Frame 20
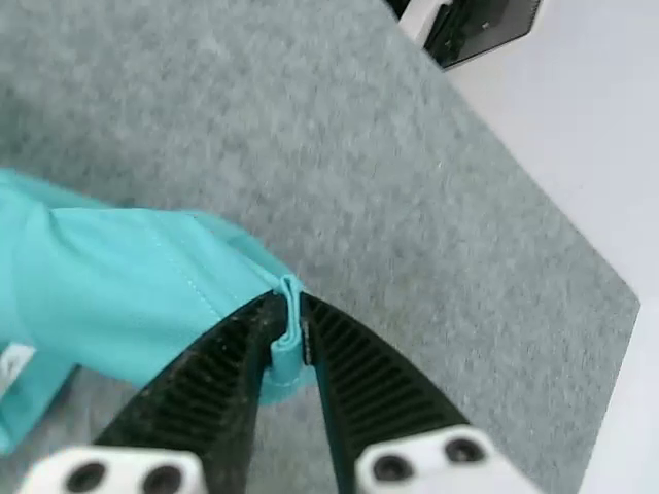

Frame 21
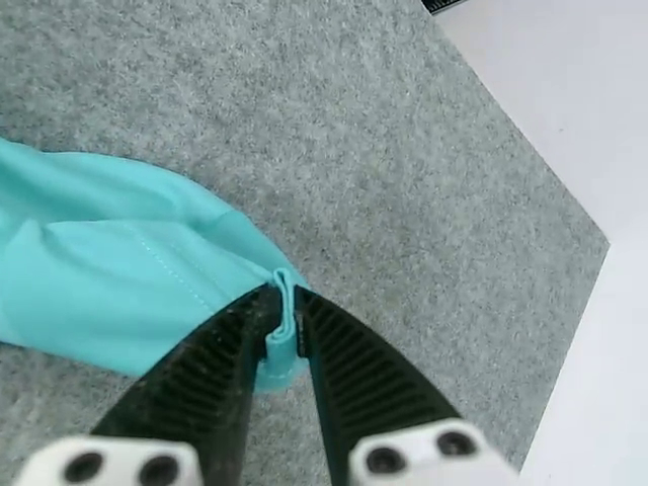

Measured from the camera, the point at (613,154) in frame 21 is 0.525m away.
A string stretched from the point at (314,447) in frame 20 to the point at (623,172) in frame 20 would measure 0.521m.
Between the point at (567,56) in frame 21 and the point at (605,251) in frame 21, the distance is 0.337m.
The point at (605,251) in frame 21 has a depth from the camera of 0.455m.
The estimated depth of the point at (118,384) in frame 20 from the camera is 0.234m.
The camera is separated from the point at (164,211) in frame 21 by 0.215m.
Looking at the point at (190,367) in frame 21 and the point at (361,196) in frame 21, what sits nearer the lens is the point at (190,367) in frame 21.
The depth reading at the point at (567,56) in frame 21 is 0.648m.
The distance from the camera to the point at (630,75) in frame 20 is 0.648m.
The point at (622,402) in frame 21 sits 0.394m from the camera.
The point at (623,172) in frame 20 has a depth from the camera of 0.579m.
